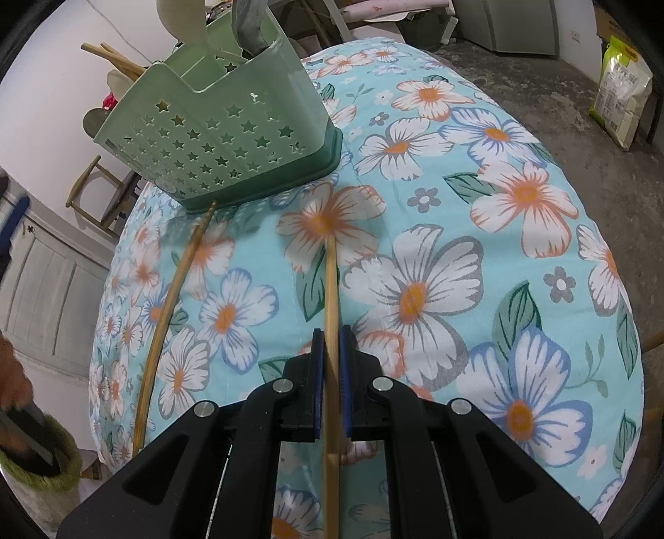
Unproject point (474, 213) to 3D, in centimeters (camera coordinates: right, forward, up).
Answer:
(7.5, 11.3, 3.1)

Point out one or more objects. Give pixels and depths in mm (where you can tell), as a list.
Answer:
- sack (623, 91)
- green cuff (37, 469)
- caddy (216, 145): 152 mm
- loose chopstick (174, 299): 184 mm

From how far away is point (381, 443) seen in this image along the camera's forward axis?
0.294 feet

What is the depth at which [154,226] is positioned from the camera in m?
0.248

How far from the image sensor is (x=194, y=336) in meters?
0.158

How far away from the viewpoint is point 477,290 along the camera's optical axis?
99 millimetres

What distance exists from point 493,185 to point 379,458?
0.486ft

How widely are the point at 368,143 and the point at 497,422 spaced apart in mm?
189

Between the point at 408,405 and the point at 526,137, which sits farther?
the point at 526,137

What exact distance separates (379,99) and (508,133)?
0.114 m

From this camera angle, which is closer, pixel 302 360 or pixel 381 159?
pixel 302 360

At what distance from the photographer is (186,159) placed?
163 mm

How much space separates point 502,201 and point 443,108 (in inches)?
3.84

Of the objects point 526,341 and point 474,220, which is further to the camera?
point 474,220

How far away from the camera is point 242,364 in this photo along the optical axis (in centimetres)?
13.4

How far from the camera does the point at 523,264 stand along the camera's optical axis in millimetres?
93

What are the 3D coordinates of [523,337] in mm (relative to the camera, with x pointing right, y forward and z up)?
(82, 82, -27)

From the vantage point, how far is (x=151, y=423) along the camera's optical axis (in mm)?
144
